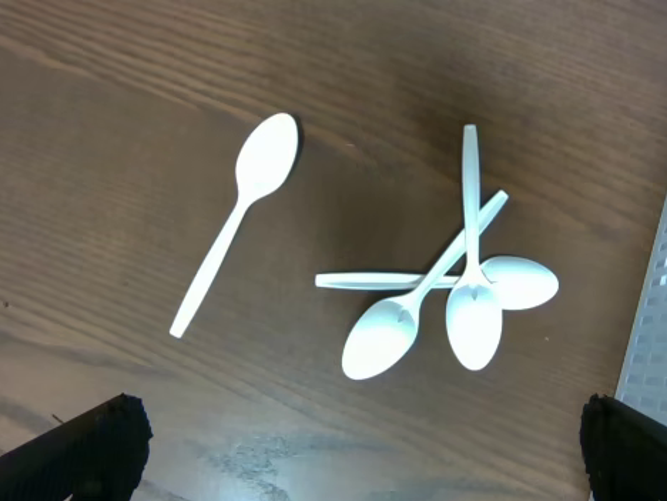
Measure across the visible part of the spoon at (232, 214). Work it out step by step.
Actual size ≈ 14.1 cm
Edge pixels: (187, 291), (291, 116)
Size in pixels = √((291 − 187)² + (291 − 116)²) = 204 px
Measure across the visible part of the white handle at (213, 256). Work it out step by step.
Actual size ≈ 10.1 cm
Edge pixels: (175, 335), (241, 202)
Size in pixels = √((241 − 175)² + (335 − 202)²) = 148 px
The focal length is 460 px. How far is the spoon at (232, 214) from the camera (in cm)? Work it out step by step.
Depth = focal length × actual size ÷ size in pixels = 460 × 14.1 ÷ 204 = 31.8 cm
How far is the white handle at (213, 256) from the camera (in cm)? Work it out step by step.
Depth = focal length × actual size ÷ size in pixels = 460 × 10.1 ÷ 148 = 31.4 cm
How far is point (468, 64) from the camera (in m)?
0.355
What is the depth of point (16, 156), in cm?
32.9
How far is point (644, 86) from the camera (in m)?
0.357
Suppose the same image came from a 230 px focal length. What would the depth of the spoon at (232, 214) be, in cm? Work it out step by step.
Depth = focal length × actual size ÷ size in pixels = 230 × 14.1 ÷ 204 = 15.9 cm
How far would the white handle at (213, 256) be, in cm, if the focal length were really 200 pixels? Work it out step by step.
Depth = focal length × actual size ÷ size in pixels = 200 × 10.1 ÷ 148 = 13.6 cm
